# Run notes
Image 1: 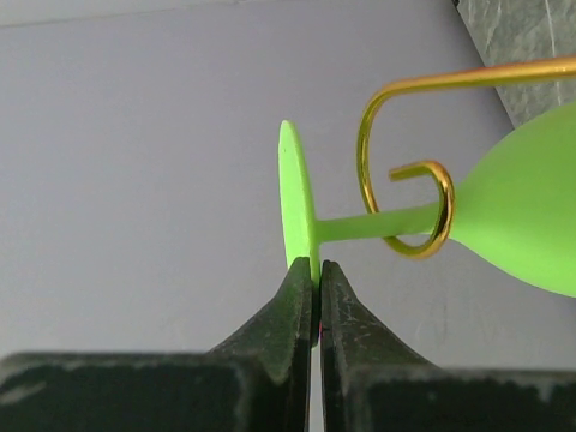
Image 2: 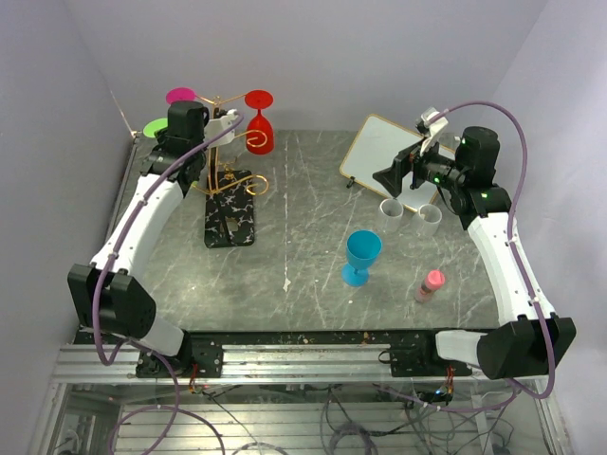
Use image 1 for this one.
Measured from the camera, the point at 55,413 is 33 millimeters away.
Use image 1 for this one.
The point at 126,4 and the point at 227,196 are 214 millimeters apart.
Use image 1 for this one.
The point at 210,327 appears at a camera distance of 390 millimeters.
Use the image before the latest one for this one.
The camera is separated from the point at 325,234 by 145 millimeters.
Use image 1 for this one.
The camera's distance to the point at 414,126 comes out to 485 millimeters.
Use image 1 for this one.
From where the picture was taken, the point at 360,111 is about 480 millimeters away.
